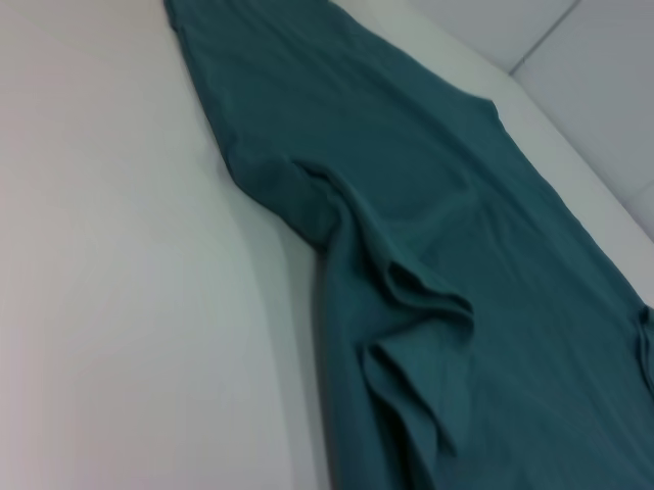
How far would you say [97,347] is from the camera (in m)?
0.202

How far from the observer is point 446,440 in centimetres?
27.1

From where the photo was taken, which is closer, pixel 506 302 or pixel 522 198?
pixel 506 302

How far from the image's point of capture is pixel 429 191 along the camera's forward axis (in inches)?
19.41

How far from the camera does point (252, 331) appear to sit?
0.827ft

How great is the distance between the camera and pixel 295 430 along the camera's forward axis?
0.230 meters

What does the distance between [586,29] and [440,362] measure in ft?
3.606

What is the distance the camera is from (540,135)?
3.324 feet

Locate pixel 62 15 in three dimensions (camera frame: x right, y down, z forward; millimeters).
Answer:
(-135, -123, 331)

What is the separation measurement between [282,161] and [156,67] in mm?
105

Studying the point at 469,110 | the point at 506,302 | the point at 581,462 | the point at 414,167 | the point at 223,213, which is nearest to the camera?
the point at 223,213

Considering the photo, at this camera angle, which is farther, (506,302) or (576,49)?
(576,49)

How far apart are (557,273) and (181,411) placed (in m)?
0.425

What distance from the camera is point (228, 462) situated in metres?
0.202

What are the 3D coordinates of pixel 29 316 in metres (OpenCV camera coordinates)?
(-0.090, 0.021, 0.194)

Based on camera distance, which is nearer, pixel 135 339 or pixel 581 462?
pixel 135 339

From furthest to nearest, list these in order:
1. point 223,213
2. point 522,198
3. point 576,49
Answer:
1. point 576,49
2. point 522,198
3. point 223,213

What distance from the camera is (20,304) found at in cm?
19.5

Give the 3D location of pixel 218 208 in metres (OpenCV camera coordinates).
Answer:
(-0.049, -0.019, 0.297)

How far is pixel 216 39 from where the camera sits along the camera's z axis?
1.428ft

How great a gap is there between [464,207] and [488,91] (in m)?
0.556

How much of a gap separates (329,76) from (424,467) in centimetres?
38.3

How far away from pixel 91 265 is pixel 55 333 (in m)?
0.034
